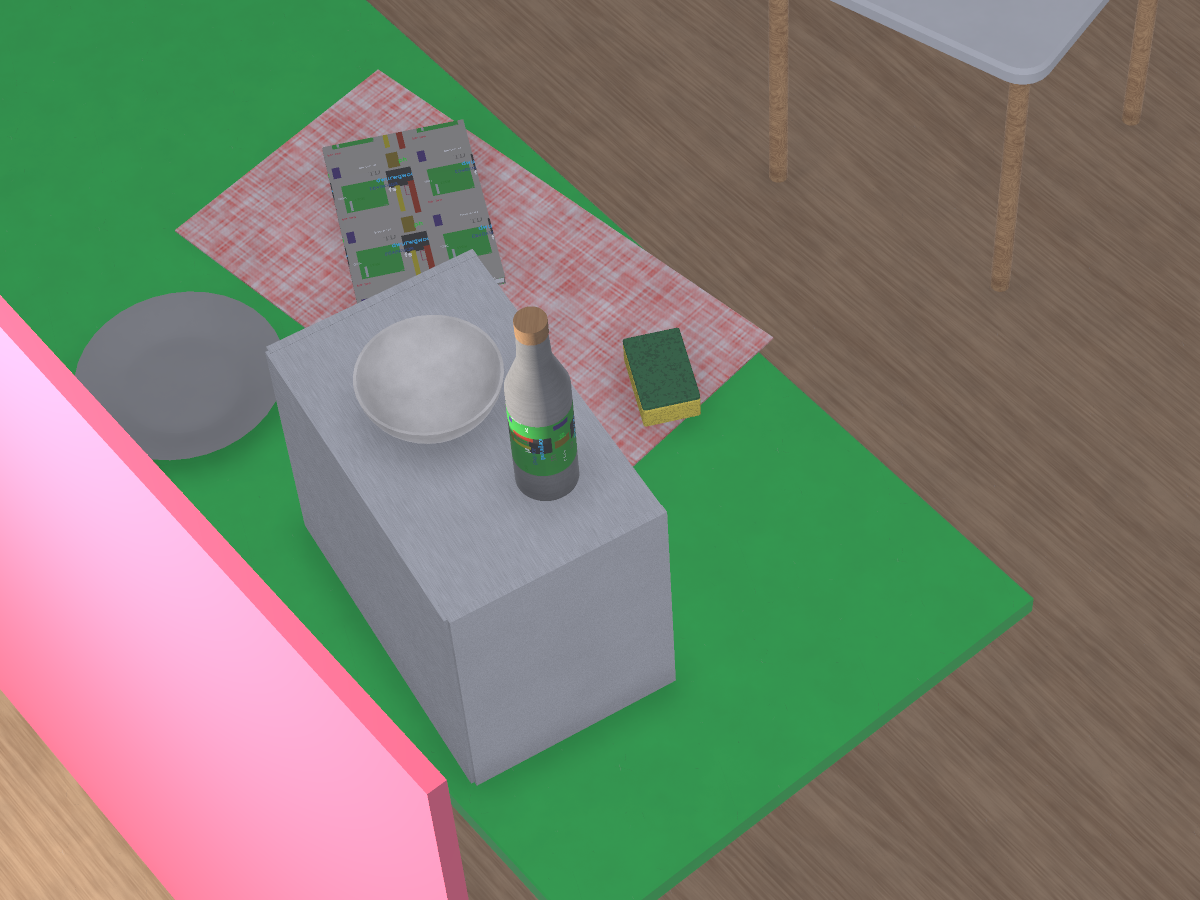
Operator: How far does the plate at pixel 182,372 lie from the point of view of this shot in centimeters? Number only.
Robot: 318
Operator: Distance from the plate at pixel 182,372 to the bottle at pixel 540,412 in centimeters? Number only.
Robot: 72
Operator: depth from camera for the bowl at pixel 428,378
Measure in centimeters. Number only.
Robot: 278
Operator: Of the book at pixel 409,205 and the bottle at pixel 540,412, which one is farther from the camera?
Robot: book
